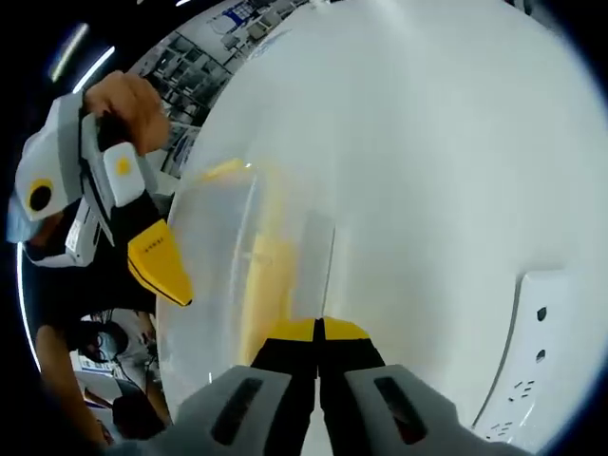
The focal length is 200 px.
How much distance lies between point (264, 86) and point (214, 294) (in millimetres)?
381

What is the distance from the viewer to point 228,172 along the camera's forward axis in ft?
0.891

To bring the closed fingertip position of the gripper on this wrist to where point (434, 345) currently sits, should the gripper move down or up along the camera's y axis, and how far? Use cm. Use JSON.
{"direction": "down", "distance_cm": 2.2}

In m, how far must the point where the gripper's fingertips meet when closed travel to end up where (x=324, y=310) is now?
0.022

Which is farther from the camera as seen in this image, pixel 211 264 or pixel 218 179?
pixel 218 179

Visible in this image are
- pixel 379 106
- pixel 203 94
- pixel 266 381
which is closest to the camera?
pixel 266 381

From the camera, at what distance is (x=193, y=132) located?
7.426 ft

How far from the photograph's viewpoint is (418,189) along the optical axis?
135 mm

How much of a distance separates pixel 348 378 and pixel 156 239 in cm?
10.8

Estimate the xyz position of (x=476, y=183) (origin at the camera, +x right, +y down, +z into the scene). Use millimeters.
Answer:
(121, -36, 111)

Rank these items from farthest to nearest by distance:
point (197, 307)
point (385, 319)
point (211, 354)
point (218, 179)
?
point (218, 179) > point (197, 307) > point (211, 354) > point (385, 319)

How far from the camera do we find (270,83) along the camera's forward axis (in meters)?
0.310

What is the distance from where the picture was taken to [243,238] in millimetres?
215

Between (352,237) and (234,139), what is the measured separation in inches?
10.83

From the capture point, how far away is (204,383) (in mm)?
199

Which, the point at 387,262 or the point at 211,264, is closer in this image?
the point at 387,262

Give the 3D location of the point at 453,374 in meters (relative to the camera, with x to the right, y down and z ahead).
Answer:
(0.096, 0.099, 0.086)

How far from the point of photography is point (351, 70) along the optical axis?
20.7 cm

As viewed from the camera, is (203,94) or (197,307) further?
(203,94)

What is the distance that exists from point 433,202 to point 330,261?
9.2 cm

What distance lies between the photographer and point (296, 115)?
0.229 m

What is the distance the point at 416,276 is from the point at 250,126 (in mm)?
310

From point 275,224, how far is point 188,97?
3.688 m

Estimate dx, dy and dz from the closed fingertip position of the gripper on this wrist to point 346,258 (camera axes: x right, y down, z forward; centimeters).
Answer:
(1.2, -3.4, 2.3)

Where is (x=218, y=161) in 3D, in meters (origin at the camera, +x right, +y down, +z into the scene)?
(-0.165, -0.119, 0.301)

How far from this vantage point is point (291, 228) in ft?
0.604

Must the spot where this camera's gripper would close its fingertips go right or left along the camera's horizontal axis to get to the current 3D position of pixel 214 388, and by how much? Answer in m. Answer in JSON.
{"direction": "left", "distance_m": 0.044}
